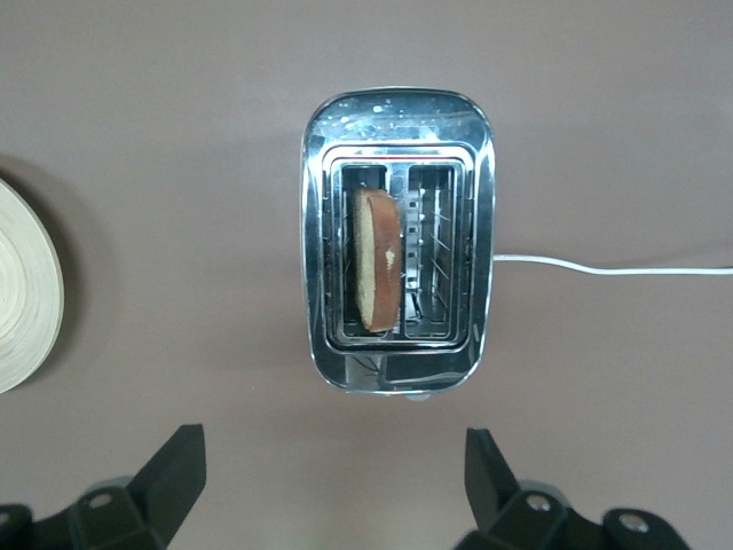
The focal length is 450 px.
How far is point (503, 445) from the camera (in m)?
0.589
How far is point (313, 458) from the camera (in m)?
0.595
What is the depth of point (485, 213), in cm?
34.9
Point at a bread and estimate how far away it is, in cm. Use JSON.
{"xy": [378, 243], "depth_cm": 29.8}
